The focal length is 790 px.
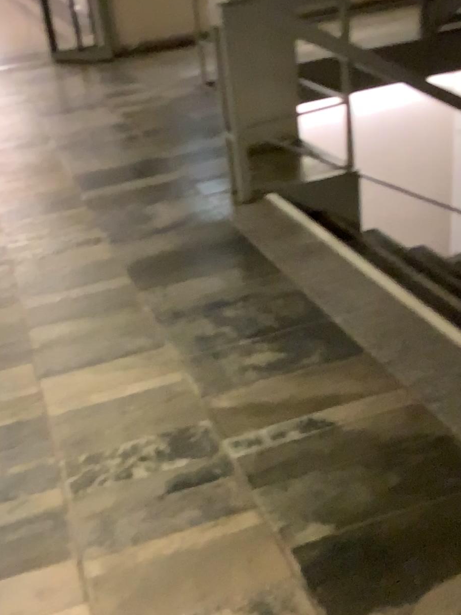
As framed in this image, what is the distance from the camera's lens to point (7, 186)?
468 cm

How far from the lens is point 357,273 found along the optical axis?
10.3 ft

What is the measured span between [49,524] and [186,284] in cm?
141

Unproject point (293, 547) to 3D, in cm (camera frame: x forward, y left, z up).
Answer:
(185, -15, -56)

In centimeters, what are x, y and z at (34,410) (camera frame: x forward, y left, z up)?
(249, 62, -33)

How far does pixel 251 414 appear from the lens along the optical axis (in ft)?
7.74

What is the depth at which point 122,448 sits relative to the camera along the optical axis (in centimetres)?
227

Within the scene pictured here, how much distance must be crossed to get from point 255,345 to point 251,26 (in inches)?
85.9

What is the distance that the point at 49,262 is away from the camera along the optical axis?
3.59m

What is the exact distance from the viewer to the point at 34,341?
2.91 meters

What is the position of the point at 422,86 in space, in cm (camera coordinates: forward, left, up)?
(435, -103, 118)

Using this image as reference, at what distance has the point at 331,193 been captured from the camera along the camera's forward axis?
4.22m

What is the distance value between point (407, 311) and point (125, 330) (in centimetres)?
101

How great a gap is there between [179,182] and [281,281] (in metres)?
1.44

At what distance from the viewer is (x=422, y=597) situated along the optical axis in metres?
1.68

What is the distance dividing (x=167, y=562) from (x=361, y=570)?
448 millimetres

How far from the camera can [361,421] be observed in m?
2.27
